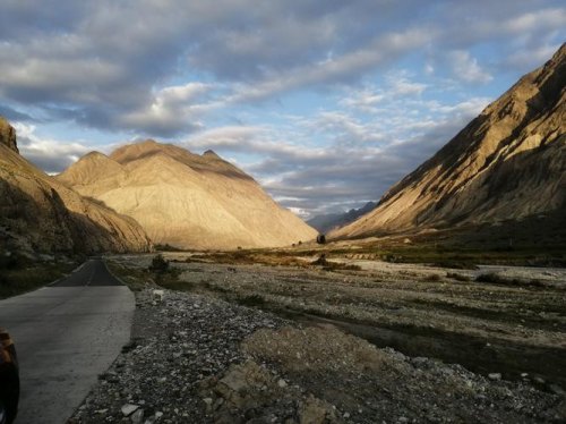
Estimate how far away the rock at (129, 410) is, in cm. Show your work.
Edge pixels: (123, 414), (138, 405)
True size ≈ 34.6 cm
Size in pixels = √((138 - 123)² + (414 - 405)²) = 17 px
Focal length ≈ 520 px
Depth = focal length · true size / size in pixels = 520 · 34.6 / 17 = 1058.4 cm
